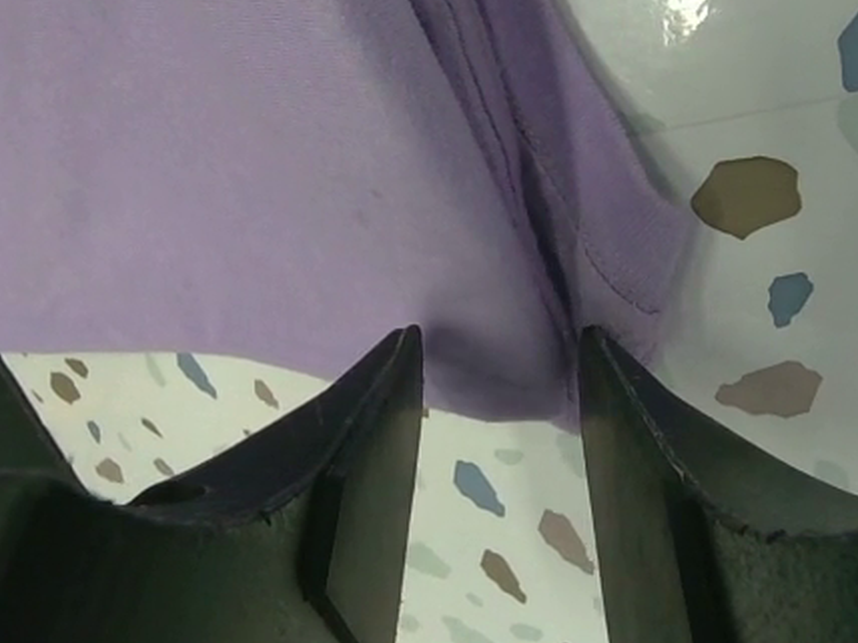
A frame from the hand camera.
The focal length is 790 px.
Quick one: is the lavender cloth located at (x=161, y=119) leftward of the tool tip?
yes
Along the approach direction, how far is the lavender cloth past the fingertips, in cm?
about 5.0 cm
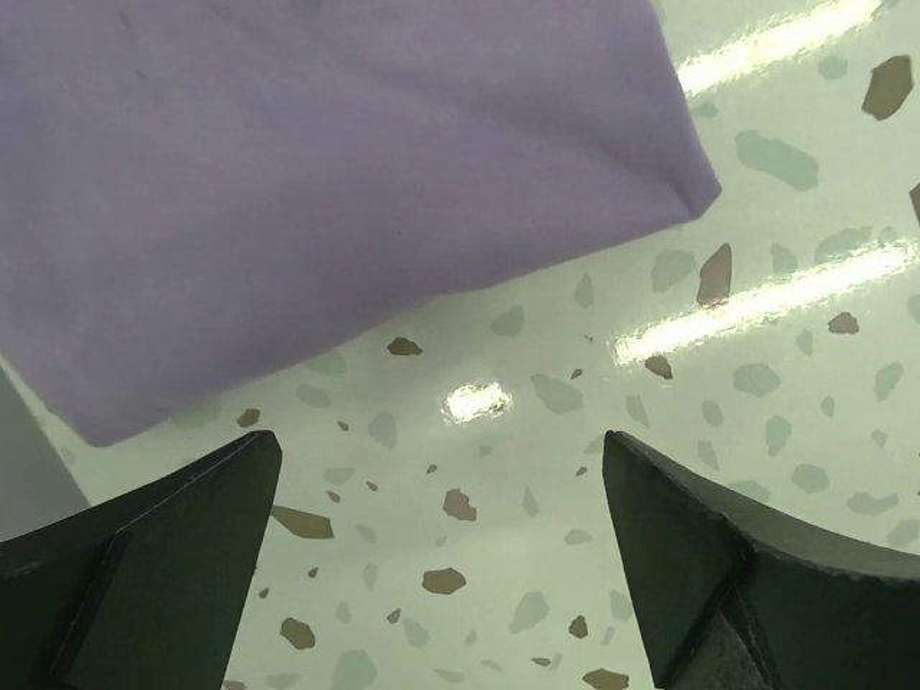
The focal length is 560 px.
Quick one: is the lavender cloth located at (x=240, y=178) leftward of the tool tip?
yes
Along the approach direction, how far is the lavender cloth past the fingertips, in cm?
about 9.7 cm
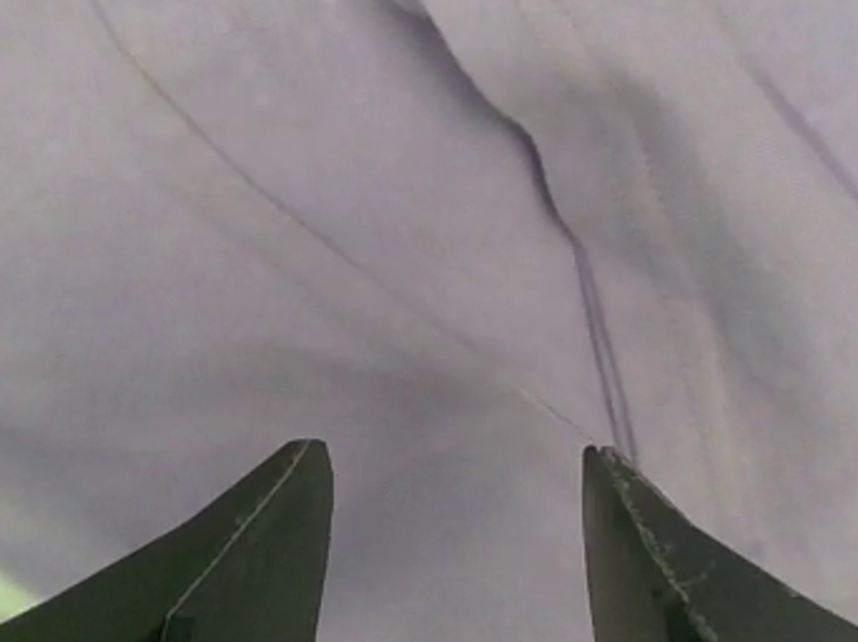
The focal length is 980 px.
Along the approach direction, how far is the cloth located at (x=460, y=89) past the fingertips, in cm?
about 7.1 cm
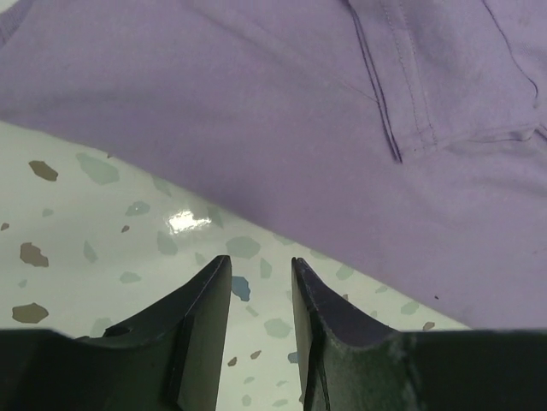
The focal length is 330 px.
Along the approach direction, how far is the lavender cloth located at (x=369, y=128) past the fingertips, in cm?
about 7.5 cm
